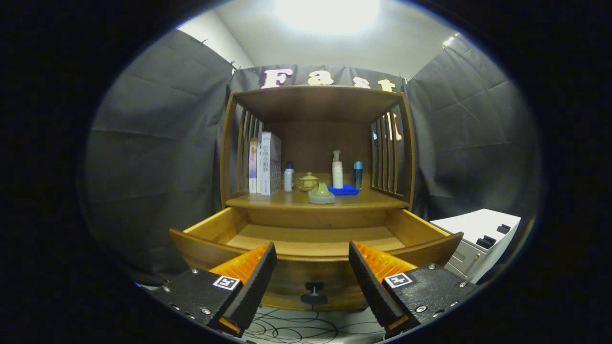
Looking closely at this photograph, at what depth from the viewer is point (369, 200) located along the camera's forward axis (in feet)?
1.473

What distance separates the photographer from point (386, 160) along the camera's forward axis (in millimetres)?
555

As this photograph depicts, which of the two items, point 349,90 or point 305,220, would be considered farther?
point 305,220

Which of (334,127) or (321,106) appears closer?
(321,106)

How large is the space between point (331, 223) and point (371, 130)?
0.526 meters

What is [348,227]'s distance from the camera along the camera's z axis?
49.6 centimetres

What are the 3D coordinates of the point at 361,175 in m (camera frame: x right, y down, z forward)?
(0.210, -0.012, 0.627)

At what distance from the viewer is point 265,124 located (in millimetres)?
723

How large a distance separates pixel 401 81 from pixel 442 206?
1.573 meters

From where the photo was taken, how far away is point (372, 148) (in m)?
0.683

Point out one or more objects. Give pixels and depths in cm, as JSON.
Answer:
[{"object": "slim blue bottle", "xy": [358, 175], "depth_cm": 62.7}, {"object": "countertop", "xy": [287, 199], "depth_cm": 46.7}, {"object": "pump bottle", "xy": [337, 168], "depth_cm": 64.3}, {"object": "cabinet", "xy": [315, 119], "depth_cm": 66.7}, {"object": "little white bottle", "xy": [288, 177], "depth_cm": 60.5}, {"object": "blue cloth", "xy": [343, 190], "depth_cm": 56.2}]

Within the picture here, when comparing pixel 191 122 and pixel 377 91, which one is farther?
pixel 191 122

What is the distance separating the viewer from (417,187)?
1039mm

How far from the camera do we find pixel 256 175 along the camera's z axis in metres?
0.565

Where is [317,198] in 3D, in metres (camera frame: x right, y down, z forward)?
(0.018, 0.065, 0.423)

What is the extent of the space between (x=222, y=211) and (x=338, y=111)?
1.858ft

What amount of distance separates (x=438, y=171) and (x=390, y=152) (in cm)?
70.9

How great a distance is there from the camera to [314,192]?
1.463 ft
